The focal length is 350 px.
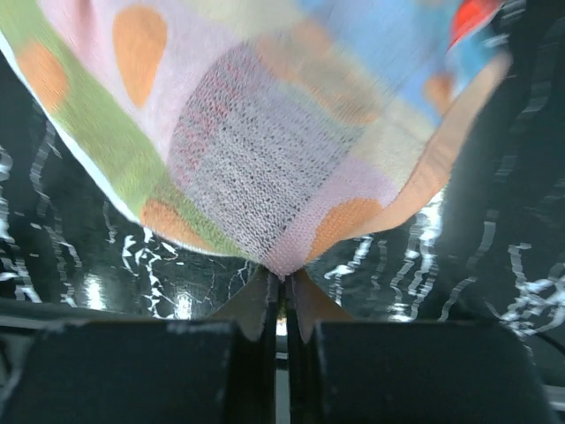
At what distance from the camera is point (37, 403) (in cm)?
3.0

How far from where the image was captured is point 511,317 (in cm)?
30.1

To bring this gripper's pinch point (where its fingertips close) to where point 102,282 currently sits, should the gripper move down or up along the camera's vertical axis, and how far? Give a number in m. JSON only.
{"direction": "down", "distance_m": 0.039}

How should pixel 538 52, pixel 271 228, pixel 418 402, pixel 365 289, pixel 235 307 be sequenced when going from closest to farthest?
1. pixel 418 402
2. pixel 235 307
3. pixel 271 228
4. pixel 538 52
5. pixel 365 289

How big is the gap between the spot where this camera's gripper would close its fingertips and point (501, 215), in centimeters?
20.1

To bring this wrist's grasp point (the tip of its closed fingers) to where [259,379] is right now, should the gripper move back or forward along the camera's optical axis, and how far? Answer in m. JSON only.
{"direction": "back", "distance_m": 0.096}

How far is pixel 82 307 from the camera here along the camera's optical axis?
0.316 metres

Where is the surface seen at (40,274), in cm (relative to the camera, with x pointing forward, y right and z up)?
(30.3, -21.8, -5.2)

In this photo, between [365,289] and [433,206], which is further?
[365,289]

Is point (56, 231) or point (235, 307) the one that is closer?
point (235, 307)

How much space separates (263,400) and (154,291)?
0.266 meters

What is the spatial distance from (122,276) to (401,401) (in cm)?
31.2

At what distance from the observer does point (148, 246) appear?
285mm

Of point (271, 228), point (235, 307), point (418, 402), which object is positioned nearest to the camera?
point (418, 402)

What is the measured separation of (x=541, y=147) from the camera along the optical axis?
23.9 cm

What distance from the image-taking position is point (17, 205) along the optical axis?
27.5 cm

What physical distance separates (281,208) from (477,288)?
0.236 meters

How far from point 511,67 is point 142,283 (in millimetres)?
322

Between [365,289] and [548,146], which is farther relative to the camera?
[365,289]

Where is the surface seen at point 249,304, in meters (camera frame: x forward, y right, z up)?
(0.090, -0.010, -0.023)

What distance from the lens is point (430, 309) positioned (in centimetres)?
30.1

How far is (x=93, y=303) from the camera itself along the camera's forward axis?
314 millimetres

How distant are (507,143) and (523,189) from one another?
0.040 m

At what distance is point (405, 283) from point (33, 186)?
30.9 cm

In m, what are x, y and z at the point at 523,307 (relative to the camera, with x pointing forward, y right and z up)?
(0.296, 0.205, -0.080)

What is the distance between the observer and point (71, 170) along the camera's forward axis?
26.0 cm

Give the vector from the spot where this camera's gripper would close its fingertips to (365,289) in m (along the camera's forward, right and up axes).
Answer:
(0.145, 0.070, -0.043)
